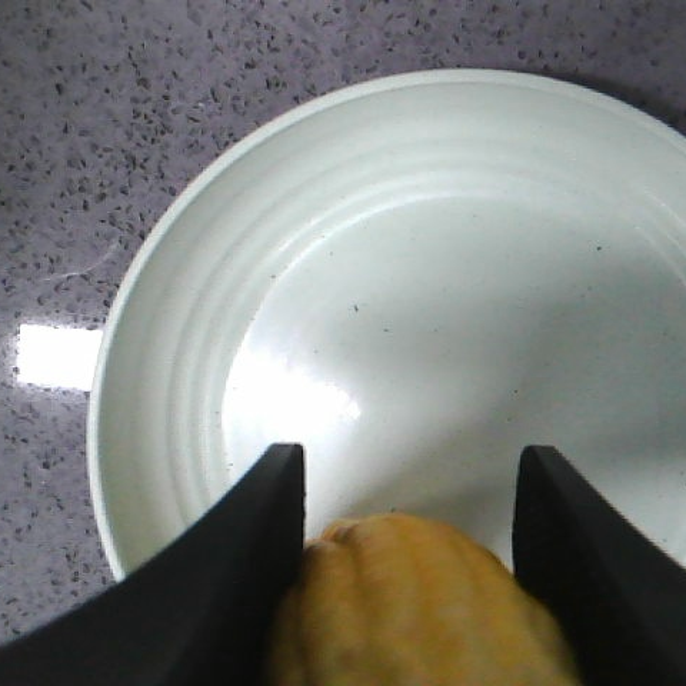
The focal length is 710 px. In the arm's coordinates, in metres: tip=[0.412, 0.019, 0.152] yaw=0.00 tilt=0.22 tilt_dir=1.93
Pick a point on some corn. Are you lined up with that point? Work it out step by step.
Corn: pixel (398, 600)
Spot straight below the gripper: (414, 498)
Error right in the picture ≈ 0.000 m
Error up in the picture ≈ 0.000 m
Picture right, in the arm's axes = (cos(yaw), sin(yaw)) = (cos(0.00), sin(0.00)) = (1.000, 0.000)
Picture up, in the arm's axes = (-sin(yaw), cos(yaw)) = (0.000, 1.000)
Move = error right · picture right + error up · picture up = 0.000 · (1.000, 0.000) + 0.000 · (0.000, 1.000) = (0.000, 0.000) m
Goal = tip + move = (0.412, 0.019) + (0.000, 0.000) = (0.412, 0.019) m
Length of the move = √(0.000² + 0.000²) = 0.000 m
Lined up (within 0.02 m)? 0.000 < 0.02, so yes
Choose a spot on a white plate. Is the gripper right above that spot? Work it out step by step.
White plate: pixel (436, 272)
Spot straight below the gripper: (414, 498)
Error right in the picture ≈ 0.000 m
Error up in the picture ≈ 0.030 m
Picture right, in the arm's axes = (cos(yaw), sin(yaw)) = (cos(0.00), sin(0.00)) = (1.000, 0.000)
Picture up, in the arm's axes = (-sin(yaw), cos(yaw)) = (0.000, 1.000)
Move = error right · picture right + error up · picture up = 0.000 · (1.000, 0.000) + 0.030 · (0.000, 1.000) = (0.000, 0.030) m
Goal = tip + move = (0.412, 0.019) + (0.000, 0.030) = (0.412, 0.049) m
Length of the move = √(0.000² + 0.030²) = 0.030 m
Lined up (within 0.02 m)? 0.030 ≥ 0.02, so no
